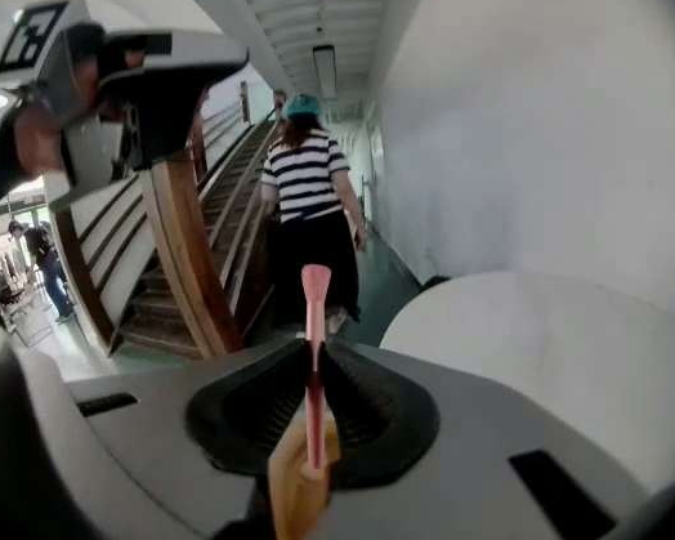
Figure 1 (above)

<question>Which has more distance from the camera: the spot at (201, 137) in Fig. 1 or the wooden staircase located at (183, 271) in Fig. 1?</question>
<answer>The spot at (201, 137) in Fig. 1</answer>
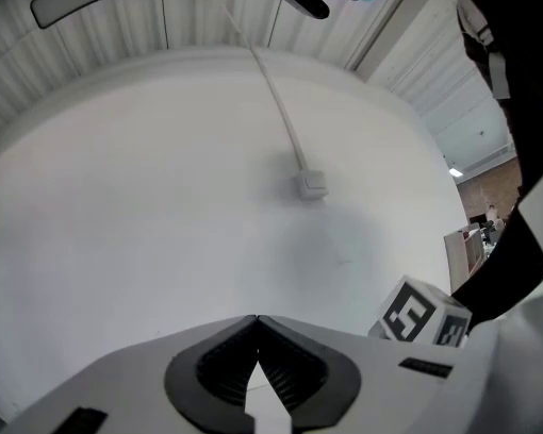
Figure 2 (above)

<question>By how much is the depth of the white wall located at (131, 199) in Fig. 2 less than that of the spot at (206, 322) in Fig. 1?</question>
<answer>377 millimetres</answer>
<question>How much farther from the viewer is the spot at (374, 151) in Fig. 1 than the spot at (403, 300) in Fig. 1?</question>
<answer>1106 millimetres</answer>
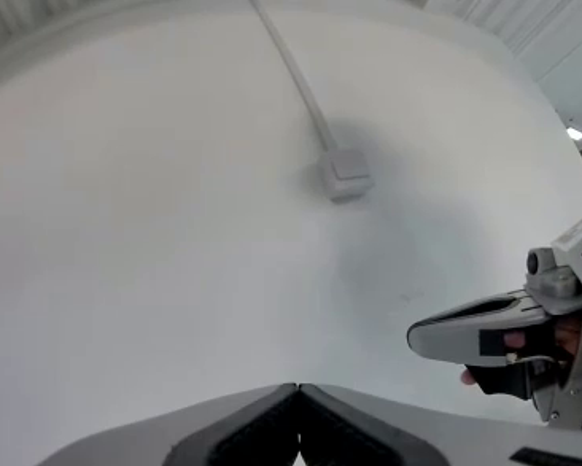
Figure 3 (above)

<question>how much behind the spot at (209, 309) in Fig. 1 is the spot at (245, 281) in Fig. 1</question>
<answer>604 millimetres</answer>
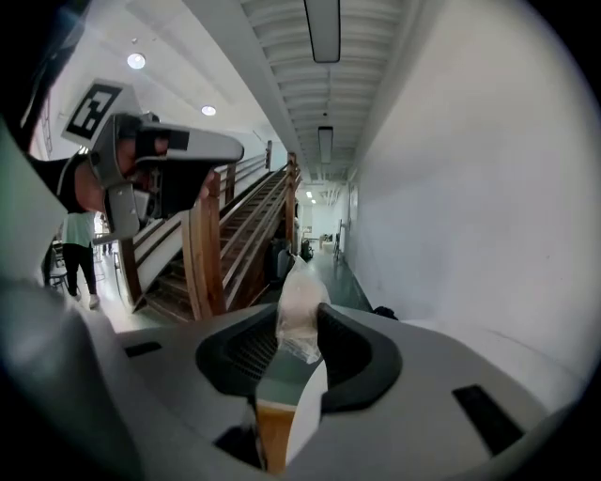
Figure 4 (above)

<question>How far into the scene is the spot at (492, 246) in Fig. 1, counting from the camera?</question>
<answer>711 millimetres</answer>
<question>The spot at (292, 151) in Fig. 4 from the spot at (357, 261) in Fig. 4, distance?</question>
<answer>2394 millimetres</answer>
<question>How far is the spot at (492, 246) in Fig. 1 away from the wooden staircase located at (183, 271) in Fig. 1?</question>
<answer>1261 millimetres</answer>
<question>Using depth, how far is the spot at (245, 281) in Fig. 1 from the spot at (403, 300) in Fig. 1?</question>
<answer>1290 millimetres</answer>
